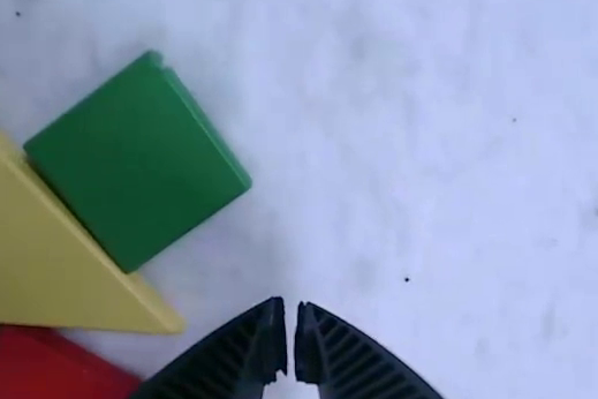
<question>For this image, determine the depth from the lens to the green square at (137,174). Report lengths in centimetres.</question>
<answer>About 11.4 cm</answer>
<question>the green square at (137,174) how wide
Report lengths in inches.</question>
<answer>About 1.5 in</answer>
